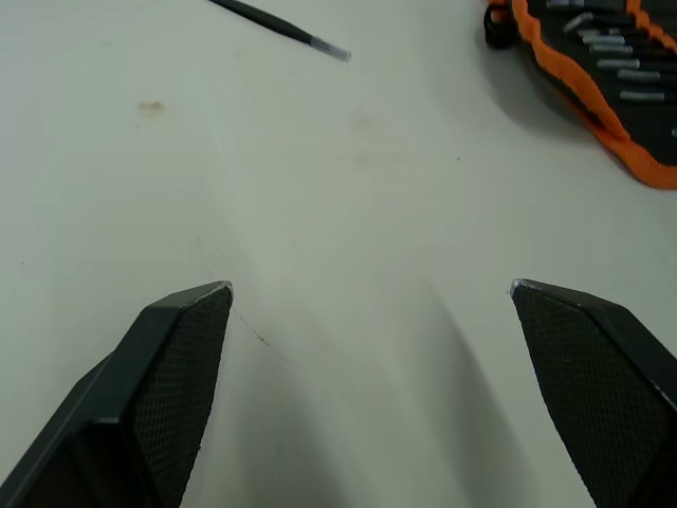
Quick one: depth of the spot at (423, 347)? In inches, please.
4.8 in.

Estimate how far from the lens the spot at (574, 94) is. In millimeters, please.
189 mm.

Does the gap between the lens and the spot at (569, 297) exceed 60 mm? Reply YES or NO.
YES.

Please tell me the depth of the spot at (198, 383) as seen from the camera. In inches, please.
3.1 in.

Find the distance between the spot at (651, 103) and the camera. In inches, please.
8.0 in.

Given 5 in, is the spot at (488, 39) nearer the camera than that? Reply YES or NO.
NO.

